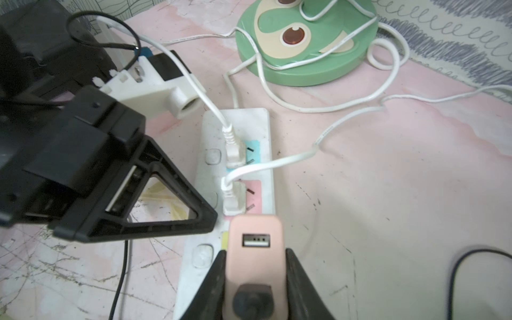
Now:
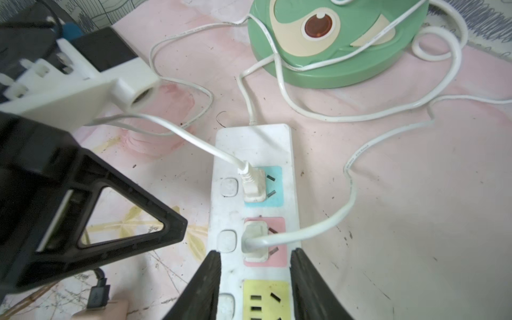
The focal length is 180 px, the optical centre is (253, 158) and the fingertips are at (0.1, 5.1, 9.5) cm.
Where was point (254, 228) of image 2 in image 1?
[234, 187]
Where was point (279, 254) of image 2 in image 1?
[255, 209]
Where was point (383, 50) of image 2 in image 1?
[343, 57]
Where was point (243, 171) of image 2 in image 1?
[226, 129]
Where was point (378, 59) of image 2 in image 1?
[339, 63]
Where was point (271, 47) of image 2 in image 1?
[254, 50]
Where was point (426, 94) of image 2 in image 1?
[377, 89]
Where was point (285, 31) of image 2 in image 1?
[266, 38]
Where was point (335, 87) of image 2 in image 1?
[307, 85]
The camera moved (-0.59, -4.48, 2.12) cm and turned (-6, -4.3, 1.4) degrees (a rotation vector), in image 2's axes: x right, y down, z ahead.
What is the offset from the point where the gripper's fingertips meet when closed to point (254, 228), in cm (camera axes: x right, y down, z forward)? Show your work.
Match in image 1: (234, 187)
Lens distortion: small
With the camera's turn undone = (234, 187) rotated by (6, 4.3, -1.4) degrees = (248, 168)
Parallax in y = 168 - 228 = -60 px
Pixels from centre = 168 - 158 = 10 px
Depth = (focal length · move down - pixels from centre · move ahead) / parallax = (180 · (-4.48) - 10 · 2.12) / (-60) = (-806.4 - 21.2) / (-60) = -827.6 / (-60) = 13.8 cm
Right of the camera ≈ 0.1 cm
Down from the camera ≈ 5.0 cm
From the fingertips = (right, down, depth) - fingertips = (0.1, 5.0, 13.8) - (0.1, 5.1, 9.5) = (0.0, -0.1, 4.3) cm
If I closed now, would that point be between the fingertips? no
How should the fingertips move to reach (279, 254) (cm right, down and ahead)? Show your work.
Match in image 1: (255, 209)
Lens distortion: small
With the camera's turn undone = (255, 209) rotated by (6, 4.3, -1.4) degrees = (269, 189)
Parallax in y = 189 - 254 = -65 px
Pixels from centre = 189 - 158 = 31 px
Depth = (focal length · move down - pixels from centre · move ahead) / parallax = (180 · (-4.48) - 31 · 2.12) / (-65) = (-806.4 - 65.72) / (-65) = -872.12 / (-65) = 13.4 cm
Right of the camera ≈ 2.0 cm
Down from the camera ≈ 6.7 cm
From the fingertips = (right, down, depth) - fingertips = (2.0, 6.7, 13.4) - (0.1, 5.1, 9.5) = (1.9, 1.6, 3.9) cm
If I closed now, would that point be between the fingertips? no
